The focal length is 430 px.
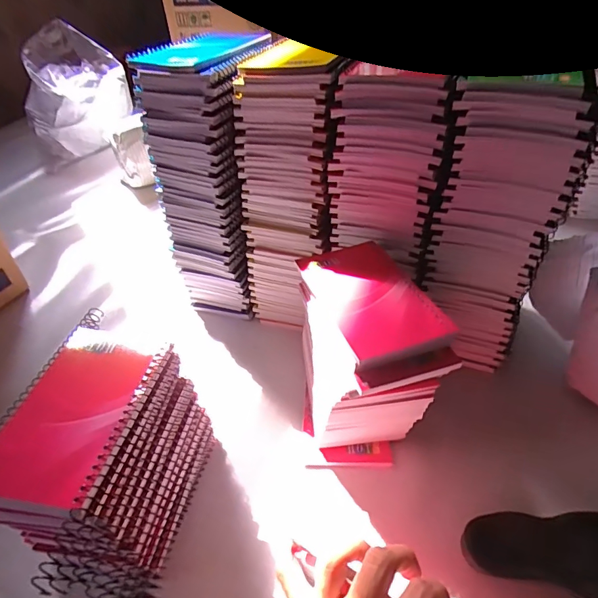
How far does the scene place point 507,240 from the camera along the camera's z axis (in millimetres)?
363

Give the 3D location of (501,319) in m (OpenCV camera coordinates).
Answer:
(0.197, 0.020, 0.420)

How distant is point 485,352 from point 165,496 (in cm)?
33.3

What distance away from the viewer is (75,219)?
743 mm

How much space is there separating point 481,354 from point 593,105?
0.250 metres

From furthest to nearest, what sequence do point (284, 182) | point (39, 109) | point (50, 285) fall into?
point (39, 109)
point (50, 285)
point (284, 182)

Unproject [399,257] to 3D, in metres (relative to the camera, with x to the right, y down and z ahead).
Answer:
(0.098, -0.040, 0.417)

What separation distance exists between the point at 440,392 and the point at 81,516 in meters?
0.347

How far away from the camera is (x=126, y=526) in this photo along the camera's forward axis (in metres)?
0.278

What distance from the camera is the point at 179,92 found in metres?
0.389

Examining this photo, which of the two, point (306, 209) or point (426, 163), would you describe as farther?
point (306, 209)

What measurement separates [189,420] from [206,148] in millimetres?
249

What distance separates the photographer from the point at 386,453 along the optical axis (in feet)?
1.297

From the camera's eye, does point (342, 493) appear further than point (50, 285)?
No

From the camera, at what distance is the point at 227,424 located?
1.394 ft

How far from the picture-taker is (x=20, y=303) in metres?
0.586

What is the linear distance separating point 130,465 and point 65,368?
9.0cm

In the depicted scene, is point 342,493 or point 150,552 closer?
point 150,552

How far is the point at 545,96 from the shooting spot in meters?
0.294

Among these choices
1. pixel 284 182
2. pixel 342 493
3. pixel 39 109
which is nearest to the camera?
pixel 342 493

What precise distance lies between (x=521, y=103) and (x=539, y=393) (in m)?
0.296

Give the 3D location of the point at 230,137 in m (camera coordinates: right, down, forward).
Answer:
(-0.066, -0.157, 0.418)

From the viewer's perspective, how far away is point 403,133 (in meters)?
0.341
